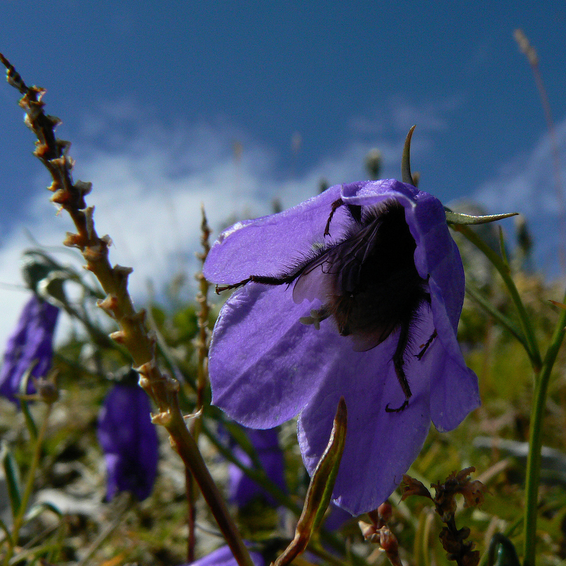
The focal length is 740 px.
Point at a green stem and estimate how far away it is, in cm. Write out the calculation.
Pixel: (511, 290)
Edge pixels: (463, 225), (540, 363)
Size in the image = √((540 - 463)² + (363 - 225)²) = 158 px
Physical size ≈ 1.5 cm
Depth = focal length × physical size / size in the image = 740 × 1.5 / 158 = 7.0 cm
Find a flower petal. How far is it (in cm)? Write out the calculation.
Pixel: (367, 425)
Edge pixels: (352, 512), (391, 336)
Size in the image = √((391 - 352)² + (512 - 336)²) = 180 px
Physical size ≈ 1.7 cm
Depth = focal length × physical size / size in the image = 740 × 1.7 / 180 = 7.0 cm
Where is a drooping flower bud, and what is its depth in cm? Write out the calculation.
Pixel: (128, 439)
Edge pixels: (127, 374), (135, 497)
Size in the image = √((135 - 127)² + (497 - 374)²) = 123 px
Physical size ≈ 2.2 cm
Depth = focal length × physical size / size in the image = 740 × 2.2 / 123 = 13.2 cm
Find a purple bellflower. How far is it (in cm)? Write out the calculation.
Pixel: (345, 328)
Edge pixels: (325, 192), (373, 508)
Size in the image = √((373 - 325)² + (508 - 192)²) = 320 px
Physical size ≈ 3.2 cm
Depth = focal length × physical size / size in the image = 740 × 3.2 / 320 = 7.4 cm
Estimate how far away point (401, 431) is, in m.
0.067
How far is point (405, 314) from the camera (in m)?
0.074
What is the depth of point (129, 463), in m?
0.131
